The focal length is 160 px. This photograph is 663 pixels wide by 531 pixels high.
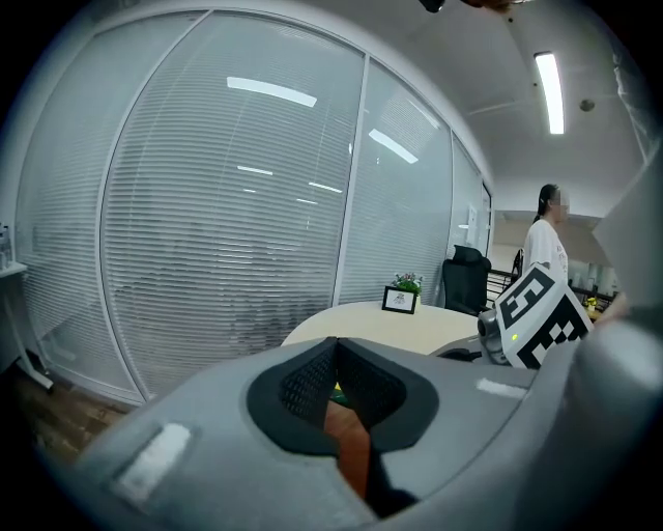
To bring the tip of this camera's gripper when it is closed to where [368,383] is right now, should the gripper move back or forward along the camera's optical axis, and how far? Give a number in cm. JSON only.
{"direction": "back", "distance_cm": 3.8}

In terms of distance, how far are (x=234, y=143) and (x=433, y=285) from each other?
1611 mm

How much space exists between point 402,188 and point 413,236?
32.7 centimetres

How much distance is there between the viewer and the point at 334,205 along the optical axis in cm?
68.9

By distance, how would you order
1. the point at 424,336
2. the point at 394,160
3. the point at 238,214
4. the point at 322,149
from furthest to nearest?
1. the point at 394,160
2. the point at 322,149
3. the point at 238,214
4. the point at 424,336

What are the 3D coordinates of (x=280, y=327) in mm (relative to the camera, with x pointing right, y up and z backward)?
(-240, -292, -659)

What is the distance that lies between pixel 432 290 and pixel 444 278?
0.15 meters

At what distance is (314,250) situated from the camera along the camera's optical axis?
680 mm

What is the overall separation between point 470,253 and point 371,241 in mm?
1164

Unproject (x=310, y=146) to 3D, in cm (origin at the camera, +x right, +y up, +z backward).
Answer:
(-10.1, 50.9, -59.0)

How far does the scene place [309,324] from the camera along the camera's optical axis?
1.591ft

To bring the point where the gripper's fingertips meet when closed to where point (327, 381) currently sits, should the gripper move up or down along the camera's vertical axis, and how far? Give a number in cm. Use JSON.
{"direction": "down", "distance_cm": 2.4}

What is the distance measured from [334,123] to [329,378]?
0.92 m

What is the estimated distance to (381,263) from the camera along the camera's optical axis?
0.87 meters

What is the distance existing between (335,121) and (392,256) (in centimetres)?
79.1

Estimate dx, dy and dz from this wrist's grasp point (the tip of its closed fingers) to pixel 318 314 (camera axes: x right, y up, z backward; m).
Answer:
(-0.063, -0.140, -0.454)

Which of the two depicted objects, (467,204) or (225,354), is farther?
(467,204)

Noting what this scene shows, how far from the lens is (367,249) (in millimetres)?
800

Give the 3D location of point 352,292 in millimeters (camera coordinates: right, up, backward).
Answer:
(102, -158, -803)

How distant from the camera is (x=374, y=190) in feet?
2.50

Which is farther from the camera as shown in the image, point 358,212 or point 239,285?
point 358,212

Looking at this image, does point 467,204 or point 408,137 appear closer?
point 408,137

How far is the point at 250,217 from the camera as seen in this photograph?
1.768ft

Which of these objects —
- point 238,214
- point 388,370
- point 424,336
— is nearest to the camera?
point 388,370

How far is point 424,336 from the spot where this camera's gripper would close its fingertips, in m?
0.50

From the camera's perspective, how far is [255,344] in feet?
2.02

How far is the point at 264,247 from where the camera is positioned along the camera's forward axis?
0.58 m
